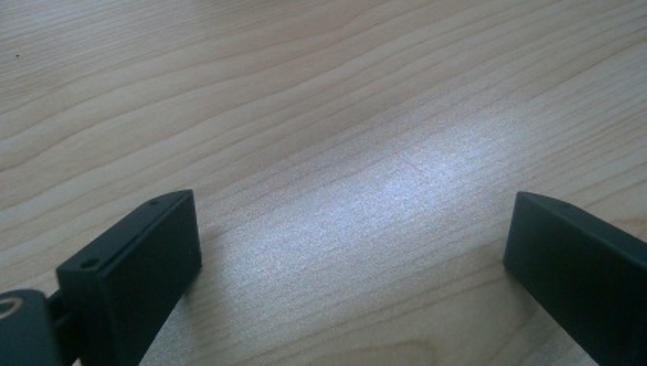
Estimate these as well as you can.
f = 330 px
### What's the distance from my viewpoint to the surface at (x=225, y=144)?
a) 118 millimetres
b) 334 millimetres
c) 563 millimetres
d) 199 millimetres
a) 118 millimetres

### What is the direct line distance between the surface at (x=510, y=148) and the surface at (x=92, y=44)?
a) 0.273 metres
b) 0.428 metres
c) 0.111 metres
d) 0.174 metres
d) 0.174 metres

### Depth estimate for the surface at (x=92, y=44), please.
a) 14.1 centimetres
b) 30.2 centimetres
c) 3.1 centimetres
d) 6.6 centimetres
a) 14.1 centimetres

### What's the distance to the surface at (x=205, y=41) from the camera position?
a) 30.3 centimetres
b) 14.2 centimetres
b) 14.2 centimetres

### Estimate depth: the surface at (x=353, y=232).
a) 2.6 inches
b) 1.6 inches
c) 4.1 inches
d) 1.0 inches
c) 4.1 inches

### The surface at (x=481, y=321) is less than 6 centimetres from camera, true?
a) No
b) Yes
a) No

